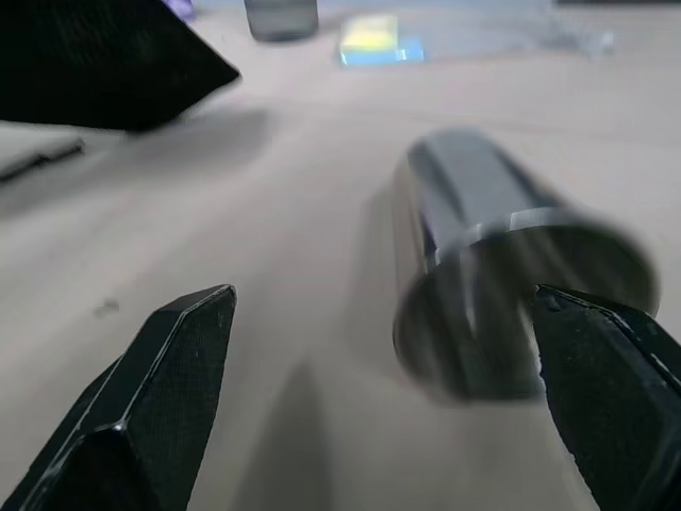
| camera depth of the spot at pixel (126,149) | 0.266 meters |
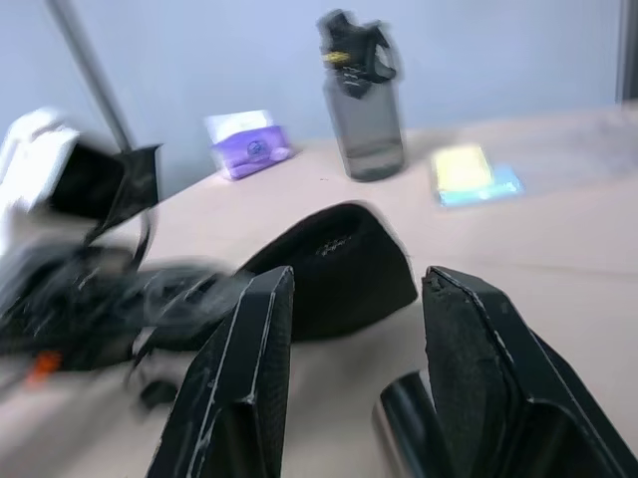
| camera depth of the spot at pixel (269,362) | 0.068 meters |
